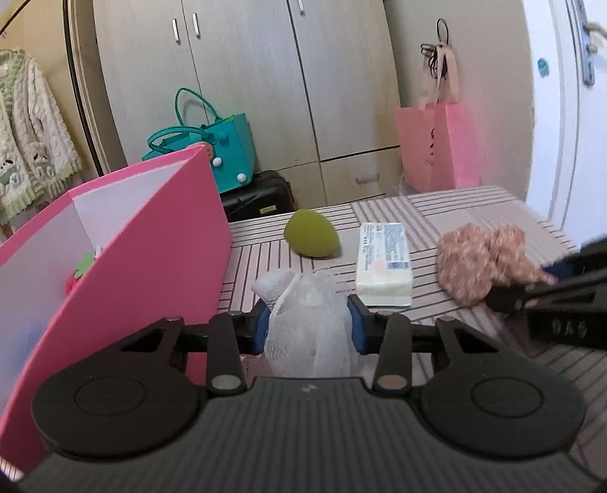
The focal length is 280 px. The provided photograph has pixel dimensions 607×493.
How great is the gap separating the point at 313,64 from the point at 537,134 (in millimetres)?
731

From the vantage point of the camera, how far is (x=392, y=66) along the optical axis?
34.36 inches

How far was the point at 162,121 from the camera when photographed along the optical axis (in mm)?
837

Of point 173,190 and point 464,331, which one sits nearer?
point 464,331

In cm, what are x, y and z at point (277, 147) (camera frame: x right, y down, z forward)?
(-10.2, -30.7, 96.2)

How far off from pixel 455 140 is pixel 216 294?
0.602 meters

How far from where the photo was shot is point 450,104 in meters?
0.538

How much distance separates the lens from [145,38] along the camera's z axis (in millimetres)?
678

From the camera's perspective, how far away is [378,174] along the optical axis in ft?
3.532

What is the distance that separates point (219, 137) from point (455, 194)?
0.630 m

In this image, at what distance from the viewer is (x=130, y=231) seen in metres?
0.113

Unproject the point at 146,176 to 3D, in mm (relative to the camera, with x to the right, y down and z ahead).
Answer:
(-169, -61, 260)

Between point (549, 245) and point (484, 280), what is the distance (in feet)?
0.432

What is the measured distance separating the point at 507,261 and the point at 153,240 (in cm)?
21.4

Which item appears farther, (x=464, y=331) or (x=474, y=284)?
(x=474, y=284)

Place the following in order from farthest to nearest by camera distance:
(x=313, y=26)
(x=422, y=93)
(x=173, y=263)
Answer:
1. (x=313, y=26)
2. (x=422, y=93)
3. (x=173, y=263)

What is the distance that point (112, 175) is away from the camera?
257 mm

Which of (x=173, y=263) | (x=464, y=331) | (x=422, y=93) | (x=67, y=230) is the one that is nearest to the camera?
(x=464, y=331)

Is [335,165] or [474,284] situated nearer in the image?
[474,284]

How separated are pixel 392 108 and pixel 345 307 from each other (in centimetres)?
100.6

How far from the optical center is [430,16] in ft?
1.883

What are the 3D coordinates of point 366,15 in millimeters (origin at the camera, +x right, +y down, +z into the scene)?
(210, -775, 766)

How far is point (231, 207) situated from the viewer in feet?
2.621
